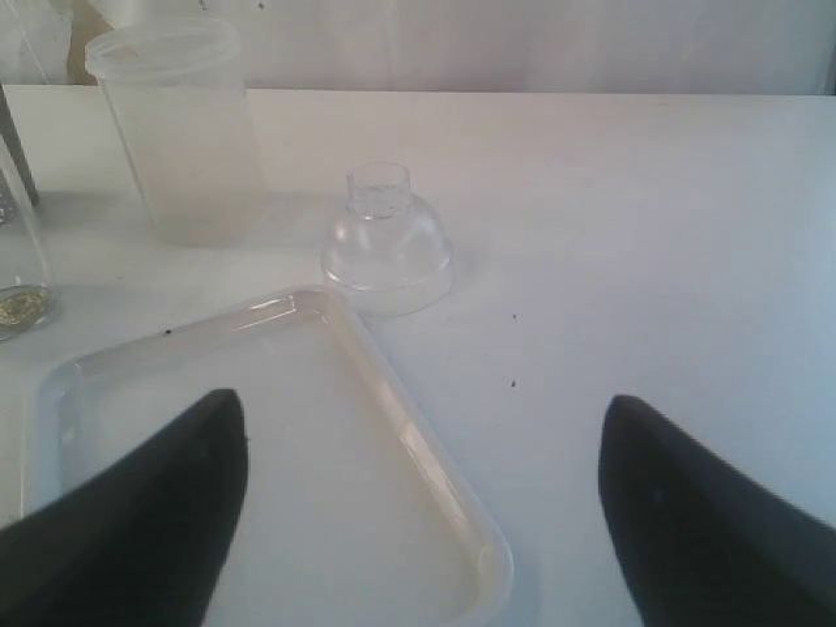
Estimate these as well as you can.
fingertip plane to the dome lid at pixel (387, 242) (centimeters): 27.5
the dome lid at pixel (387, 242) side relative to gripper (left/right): left
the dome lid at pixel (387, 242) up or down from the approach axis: down
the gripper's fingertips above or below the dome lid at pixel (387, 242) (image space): below
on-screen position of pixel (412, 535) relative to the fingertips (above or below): below
